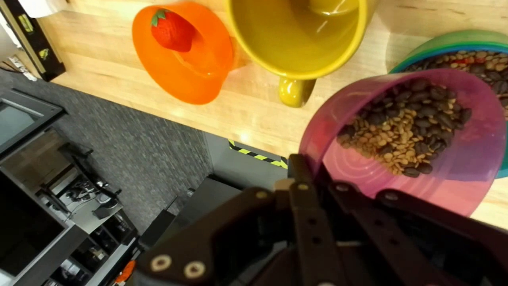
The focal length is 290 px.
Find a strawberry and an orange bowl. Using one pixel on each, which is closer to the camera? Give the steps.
Strawberry: at (172, 32), depth ~ 30.7 cm
Orange bowl: at (191, 75), depth ~ 38.0 cm
Comparison: 30.7 < 38.0
Closer to the camera: strawberry
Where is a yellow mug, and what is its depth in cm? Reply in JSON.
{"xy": [297, 52], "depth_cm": 21.0}
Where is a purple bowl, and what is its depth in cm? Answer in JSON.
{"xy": [472, 147], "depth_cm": 18.1}
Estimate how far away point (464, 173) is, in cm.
18.6
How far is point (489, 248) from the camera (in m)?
0.09
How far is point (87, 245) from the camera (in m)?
4.17
